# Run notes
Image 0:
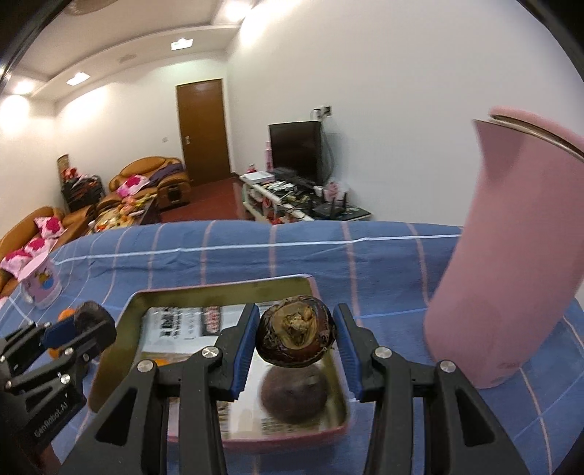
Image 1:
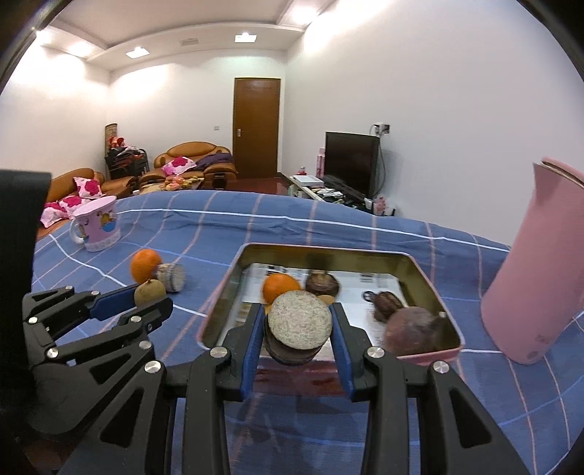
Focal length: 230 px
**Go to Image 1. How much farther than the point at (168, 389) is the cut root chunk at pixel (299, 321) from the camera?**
~42mm

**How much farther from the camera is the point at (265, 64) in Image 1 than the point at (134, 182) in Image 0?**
539mm

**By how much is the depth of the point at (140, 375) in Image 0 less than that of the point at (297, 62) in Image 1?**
2728mm

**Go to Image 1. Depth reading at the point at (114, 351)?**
~80mm

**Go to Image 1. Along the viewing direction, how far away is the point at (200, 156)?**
~3362mm

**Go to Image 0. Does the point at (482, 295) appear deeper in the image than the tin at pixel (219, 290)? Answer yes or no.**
no

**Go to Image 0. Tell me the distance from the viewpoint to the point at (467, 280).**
~136mm

